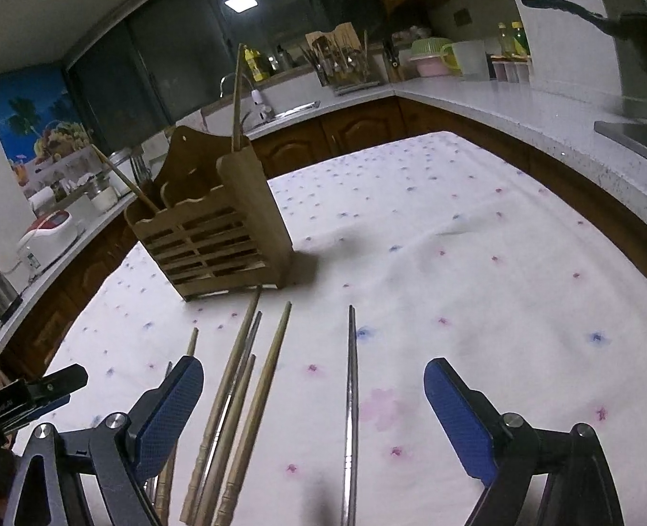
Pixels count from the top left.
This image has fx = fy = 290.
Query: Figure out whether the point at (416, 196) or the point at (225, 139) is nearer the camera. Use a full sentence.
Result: Comparing the point at (225, 139) with the point at (416, 196), the nearer to the camera is the point at (225, 139).
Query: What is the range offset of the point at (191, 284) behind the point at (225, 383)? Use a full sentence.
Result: The depth of the point at (191, 284) minus the depth of the point at (225, 383) comes out to 106 mm.
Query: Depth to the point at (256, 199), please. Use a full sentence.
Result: In camera coordinates, the point at (256, 199) has a depth of 266 mm.
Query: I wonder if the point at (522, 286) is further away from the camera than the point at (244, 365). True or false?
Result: False
